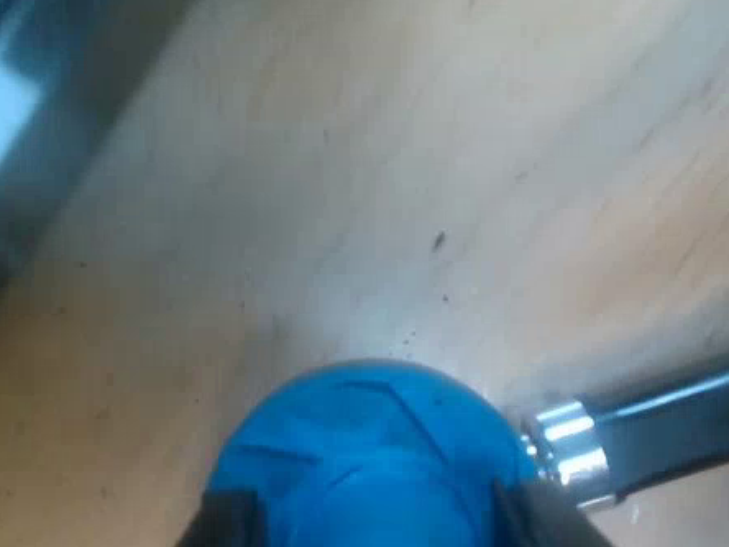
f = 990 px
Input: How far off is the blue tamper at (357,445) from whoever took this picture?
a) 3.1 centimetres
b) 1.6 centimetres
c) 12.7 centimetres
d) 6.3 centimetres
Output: c)
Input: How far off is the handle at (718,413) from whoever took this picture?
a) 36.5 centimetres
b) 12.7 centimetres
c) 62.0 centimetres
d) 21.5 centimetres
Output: d)
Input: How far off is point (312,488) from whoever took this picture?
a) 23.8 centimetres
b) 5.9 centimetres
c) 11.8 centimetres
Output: c)
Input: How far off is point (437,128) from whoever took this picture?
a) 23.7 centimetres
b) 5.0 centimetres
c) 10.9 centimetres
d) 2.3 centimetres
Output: a)
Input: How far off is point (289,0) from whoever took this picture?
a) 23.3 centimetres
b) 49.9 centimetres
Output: a)
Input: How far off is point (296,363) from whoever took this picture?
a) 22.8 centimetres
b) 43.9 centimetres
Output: a)
